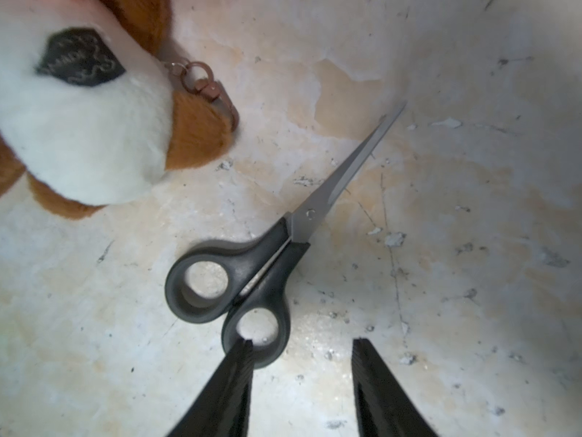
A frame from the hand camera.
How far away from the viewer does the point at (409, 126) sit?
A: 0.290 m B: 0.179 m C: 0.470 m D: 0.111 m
D
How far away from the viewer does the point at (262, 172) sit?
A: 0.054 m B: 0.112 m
B
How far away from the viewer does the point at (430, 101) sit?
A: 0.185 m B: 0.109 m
B
